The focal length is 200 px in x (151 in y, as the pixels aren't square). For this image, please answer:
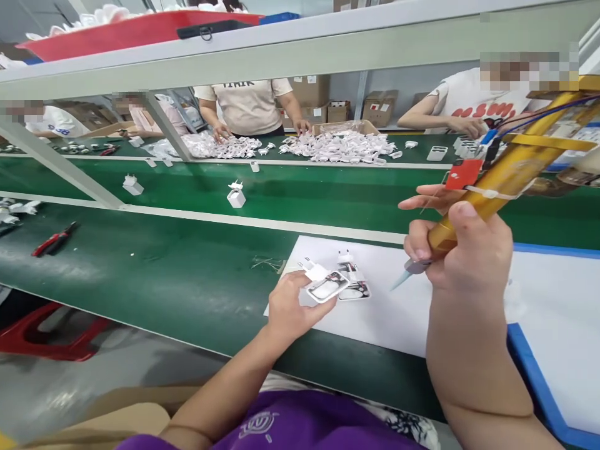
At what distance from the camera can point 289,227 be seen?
21.92 inches

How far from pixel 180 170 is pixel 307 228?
84.9 cm

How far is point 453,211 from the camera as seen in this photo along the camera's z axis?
0.144m

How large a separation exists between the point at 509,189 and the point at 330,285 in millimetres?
218

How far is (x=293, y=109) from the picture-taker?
0.973 metres

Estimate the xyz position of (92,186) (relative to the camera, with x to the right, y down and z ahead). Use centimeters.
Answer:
(-64.3, -15.7, 59.9)

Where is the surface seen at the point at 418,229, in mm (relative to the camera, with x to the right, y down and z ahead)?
(111, 6, 196)

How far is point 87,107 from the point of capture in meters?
3.382

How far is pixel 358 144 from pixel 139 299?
97.7cm

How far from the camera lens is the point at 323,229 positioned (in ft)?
1.711

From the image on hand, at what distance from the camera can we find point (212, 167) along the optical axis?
0.964m

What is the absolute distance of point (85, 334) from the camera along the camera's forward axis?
3.468ft

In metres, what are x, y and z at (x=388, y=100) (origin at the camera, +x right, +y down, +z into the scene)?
(0.990, -1.864, 2.325)

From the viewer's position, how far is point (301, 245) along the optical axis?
486 millimetres

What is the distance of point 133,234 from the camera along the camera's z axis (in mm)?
593

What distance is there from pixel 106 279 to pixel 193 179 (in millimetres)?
697

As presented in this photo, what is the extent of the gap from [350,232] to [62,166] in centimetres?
79.6

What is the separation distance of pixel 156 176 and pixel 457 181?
116.8cm
